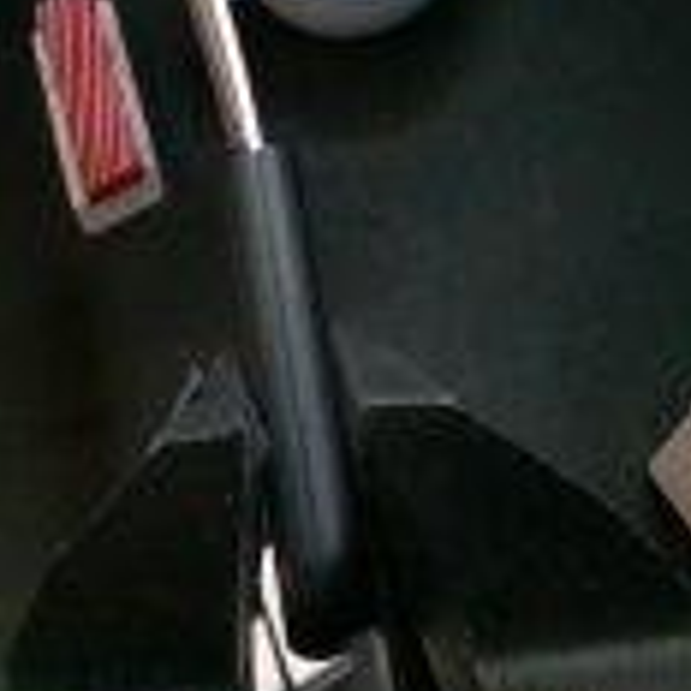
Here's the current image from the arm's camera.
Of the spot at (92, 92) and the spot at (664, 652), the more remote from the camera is the spot at (92, 92).
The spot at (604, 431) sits 406 mm from the camera.
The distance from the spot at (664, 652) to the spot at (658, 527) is 333 mm.
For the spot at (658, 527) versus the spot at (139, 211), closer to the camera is the spot at (658, 527).
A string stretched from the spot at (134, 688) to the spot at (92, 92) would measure 398 mm.
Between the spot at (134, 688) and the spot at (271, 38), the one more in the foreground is the spot at (134, 688).
